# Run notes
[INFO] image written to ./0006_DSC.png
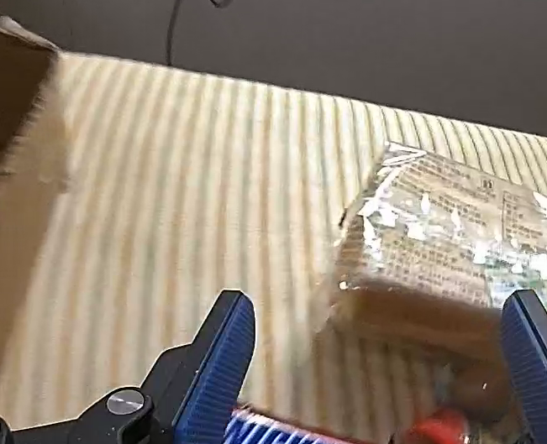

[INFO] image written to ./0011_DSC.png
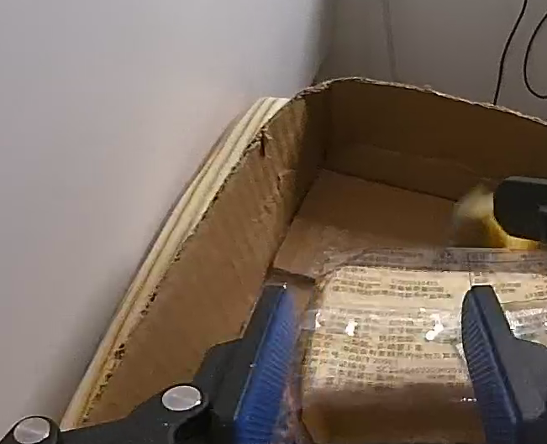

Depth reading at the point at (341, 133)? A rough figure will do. around 281 millimeters
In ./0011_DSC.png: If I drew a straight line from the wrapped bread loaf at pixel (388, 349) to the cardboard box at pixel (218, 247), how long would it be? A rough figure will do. around 79 millimeters
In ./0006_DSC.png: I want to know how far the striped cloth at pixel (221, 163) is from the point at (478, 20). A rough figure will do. around 482 millimeters
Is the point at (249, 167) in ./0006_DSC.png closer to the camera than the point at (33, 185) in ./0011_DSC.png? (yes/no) no
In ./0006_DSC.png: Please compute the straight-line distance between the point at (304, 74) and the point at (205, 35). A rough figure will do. around 137 millimeters
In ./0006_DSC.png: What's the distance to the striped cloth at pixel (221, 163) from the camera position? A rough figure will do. around 242 millimeters
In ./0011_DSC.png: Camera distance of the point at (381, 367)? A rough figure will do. around 156 millimeters
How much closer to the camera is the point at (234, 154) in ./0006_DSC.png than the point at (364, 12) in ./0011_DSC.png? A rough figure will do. 359 millimeters
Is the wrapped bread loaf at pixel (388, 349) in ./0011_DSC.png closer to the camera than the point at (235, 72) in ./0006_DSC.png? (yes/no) yes
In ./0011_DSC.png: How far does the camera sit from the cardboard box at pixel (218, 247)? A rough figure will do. around 205 millimeters
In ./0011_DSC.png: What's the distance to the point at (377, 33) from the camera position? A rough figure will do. around 620 millimeters
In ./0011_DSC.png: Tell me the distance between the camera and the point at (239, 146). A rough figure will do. around 334 millimeters
